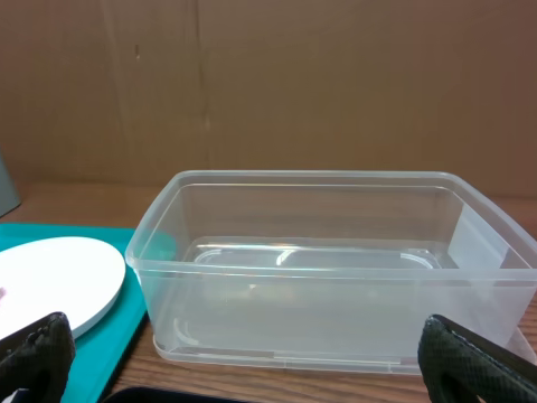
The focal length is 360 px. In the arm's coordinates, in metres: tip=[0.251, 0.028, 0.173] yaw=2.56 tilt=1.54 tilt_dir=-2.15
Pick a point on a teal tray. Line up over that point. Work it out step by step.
Teal tray: pixel (102, 345)
Spot straight below the gripper: below the picture
Gap right in the picture ≈ -0.134 m
Gap up in the picture ≈ 0.163 m
Picture right, in the arm's axes = (cos(yaw), sin(yaw)) = (cos(2.56), sin(2.56)) = (-0.836, 0.549)
Picture up, in the arm's axes = (-sin(yaw), cos(yaw)) = (-0.549, -0.836)
Move = gap right × picture right + gap up × picture up = -0.134 × (-0.836, 0.549) + 0.163 × (-0.549, -0.836) = (0.023, -0.210) m
Target = tip + move = (0.251, 0.028) + (0.023, -0.210) = (0.274, -0.182) m
Length of the move = √(0.023² + (-0.210)²) = 0.211 m
Already lined up (within 0.02 m)? 0.211 ≥ 0.02, so no
